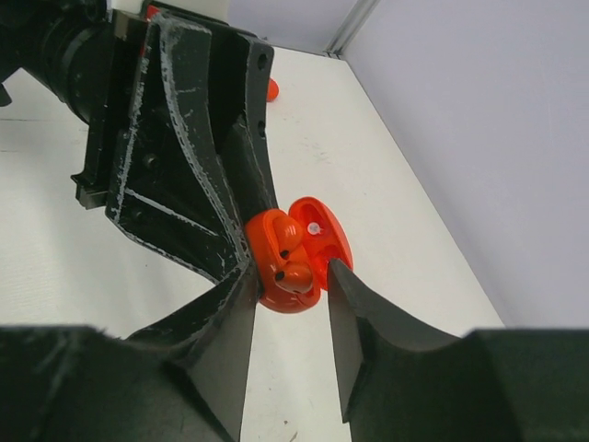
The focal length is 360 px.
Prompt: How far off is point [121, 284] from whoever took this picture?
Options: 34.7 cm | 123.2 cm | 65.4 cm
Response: 34.7 cm

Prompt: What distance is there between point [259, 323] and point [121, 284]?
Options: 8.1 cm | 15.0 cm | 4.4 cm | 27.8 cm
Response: 15.0 cm

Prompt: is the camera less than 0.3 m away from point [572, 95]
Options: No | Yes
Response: No

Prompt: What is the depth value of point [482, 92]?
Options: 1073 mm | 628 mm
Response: 628 mm

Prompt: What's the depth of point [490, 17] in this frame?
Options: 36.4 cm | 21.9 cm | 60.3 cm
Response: 60.3 cm

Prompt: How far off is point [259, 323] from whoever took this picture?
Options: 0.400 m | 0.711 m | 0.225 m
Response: 0.400 m

